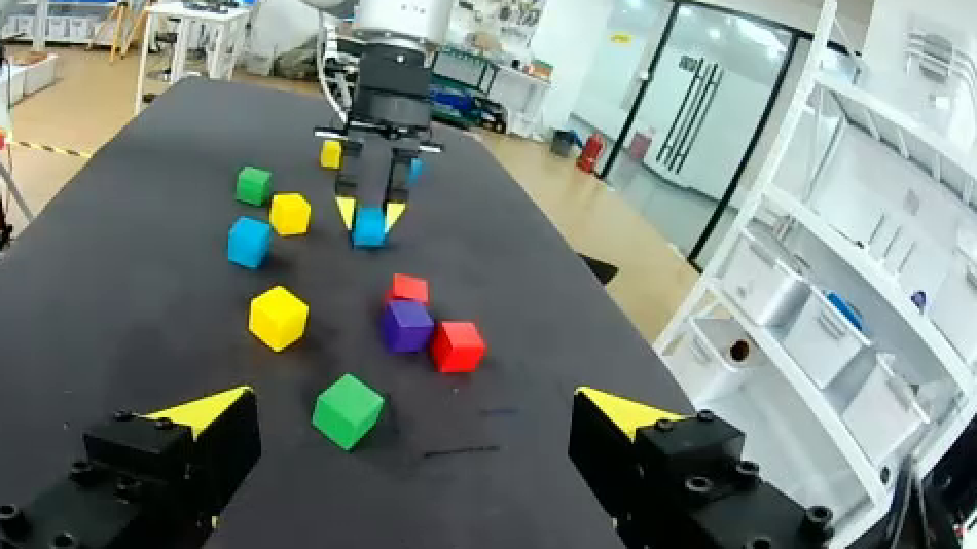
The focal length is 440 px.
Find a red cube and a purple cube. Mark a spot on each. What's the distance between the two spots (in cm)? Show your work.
Red cube: pixel (455, 340), depth: about 32.8 cm
Purple cube: pixel (406, 319), depth: about 33.0 cm
Offset in the image plane: about 4.1 cm
Depth offset = 33.0 - 32.8 = 0.2 cm
Distance = sqrt(offset in the image plane^2 + depth offset^2) = sqrt(4.1^2 + 0.2^2) = 4.1 cm
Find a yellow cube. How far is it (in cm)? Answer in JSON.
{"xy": [278, 317], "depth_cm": 28.3}
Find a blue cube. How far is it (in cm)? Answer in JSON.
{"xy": [249, 235], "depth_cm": 35.0}
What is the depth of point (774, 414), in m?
1.337
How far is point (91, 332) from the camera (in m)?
0.234
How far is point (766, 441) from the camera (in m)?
1.232
